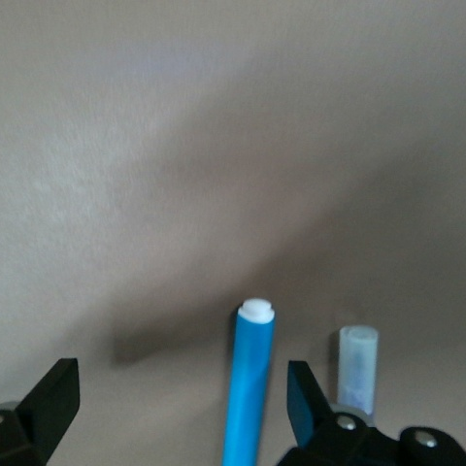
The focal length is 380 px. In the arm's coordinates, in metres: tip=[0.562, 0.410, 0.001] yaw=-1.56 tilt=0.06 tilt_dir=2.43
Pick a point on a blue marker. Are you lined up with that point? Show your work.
Blue marker: at (248, 383)
Spot straight below the gripper: (189, 360)
Error right in the image ≈ 0.026 m
Error up in the image ≈ -0.004 m
Image right, in the arm's axes = (cos(yaw), sin(yaw)) = (cos(-1.56), sin(-1.56)) = (0.011, -1.000)
Image up, in the arm's axes = (-sin(yaw), cos(yaw)) = (1.000, 0.011)
Move = error right * image right + error up * image up = 0.026 * (0.011, -1.000) + (-0.004) * (1.000, 0.011) = (-0.004, -0.026) m
Target = tip + move = (0.562, 0.410) + (-0.004, -0.026) = (0.558, 0.384) m
Distance to move = sqrt((-0.004)^2 + (-0.026)^2) = 0.026 m
Lined up (within 0.02 m)? 0.026 >= 0.02, so no
